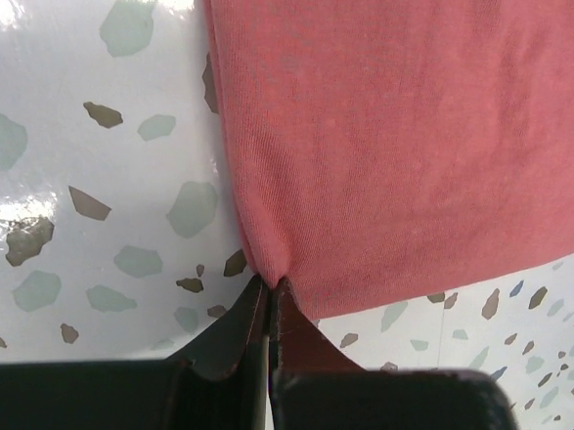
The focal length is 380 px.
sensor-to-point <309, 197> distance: 13.6 cm
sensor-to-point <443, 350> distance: 21.3 cm
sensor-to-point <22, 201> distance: 11.2 cm
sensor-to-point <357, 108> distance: 13.1 cm
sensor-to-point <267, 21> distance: 11.2 cm
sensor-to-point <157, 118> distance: 11.6 cm
